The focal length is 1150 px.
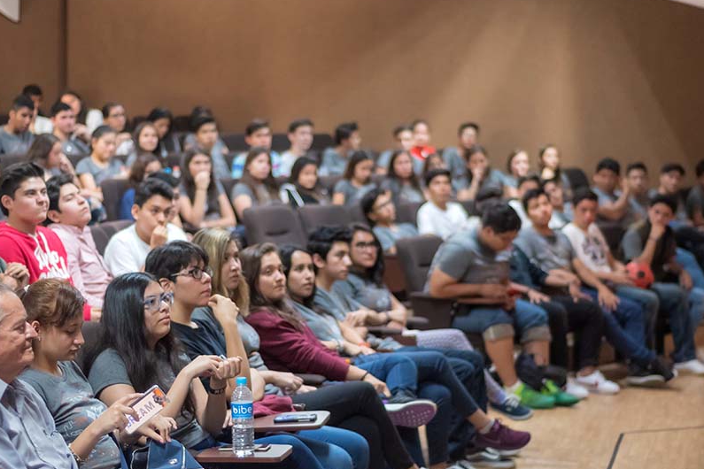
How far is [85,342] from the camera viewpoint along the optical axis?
9.42 ft

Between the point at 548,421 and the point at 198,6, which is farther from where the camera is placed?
the point at 198,6

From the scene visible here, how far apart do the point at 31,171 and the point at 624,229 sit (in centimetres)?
439

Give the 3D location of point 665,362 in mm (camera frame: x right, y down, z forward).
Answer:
(1660, 678, 5977)

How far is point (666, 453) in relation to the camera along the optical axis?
453 centimetres

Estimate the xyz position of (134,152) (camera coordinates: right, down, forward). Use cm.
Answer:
(-136, -51, 727)

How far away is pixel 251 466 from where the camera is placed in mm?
2828

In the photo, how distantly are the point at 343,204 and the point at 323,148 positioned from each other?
2.61m

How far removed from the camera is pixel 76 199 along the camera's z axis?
4.39 meters

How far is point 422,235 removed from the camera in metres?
5.84

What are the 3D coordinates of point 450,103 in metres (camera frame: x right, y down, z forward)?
(0.88, -1.17, 10.22)

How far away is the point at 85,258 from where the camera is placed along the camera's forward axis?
14.5ft

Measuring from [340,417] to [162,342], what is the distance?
0.70 meters

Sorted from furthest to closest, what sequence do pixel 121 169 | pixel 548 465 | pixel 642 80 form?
pixel 642 80, pixel 121 169, pixel 548 465

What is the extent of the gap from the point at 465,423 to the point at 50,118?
224 inches

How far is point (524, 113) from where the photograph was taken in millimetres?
10119

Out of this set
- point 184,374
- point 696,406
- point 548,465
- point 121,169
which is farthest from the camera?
point 121,169

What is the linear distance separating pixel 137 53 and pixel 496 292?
611 cm

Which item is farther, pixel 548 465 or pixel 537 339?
pixel 537 339

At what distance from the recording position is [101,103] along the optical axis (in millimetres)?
10468

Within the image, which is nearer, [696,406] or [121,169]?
[696,406]

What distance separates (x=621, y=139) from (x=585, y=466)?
601 cm

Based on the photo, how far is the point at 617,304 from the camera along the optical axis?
6.02m
